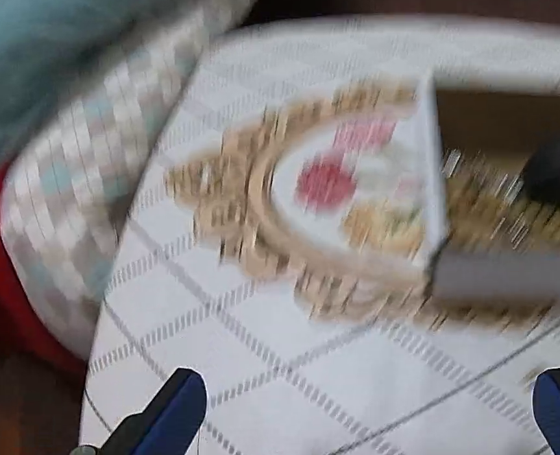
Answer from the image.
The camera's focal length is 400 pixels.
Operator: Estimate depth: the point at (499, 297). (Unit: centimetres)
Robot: 20 cm.
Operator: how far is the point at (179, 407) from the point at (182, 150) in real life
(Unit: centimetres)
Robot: 27 cm.
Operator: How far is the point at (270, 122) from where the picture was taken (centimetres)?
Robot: 33 cm.
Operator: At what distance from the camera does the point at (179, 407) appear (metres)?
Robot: 0.09 m.
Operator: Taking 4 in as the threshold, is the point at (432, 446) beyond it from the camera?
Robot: Yes.
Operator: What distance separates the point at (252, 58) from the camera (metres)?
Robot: 0.39 m.
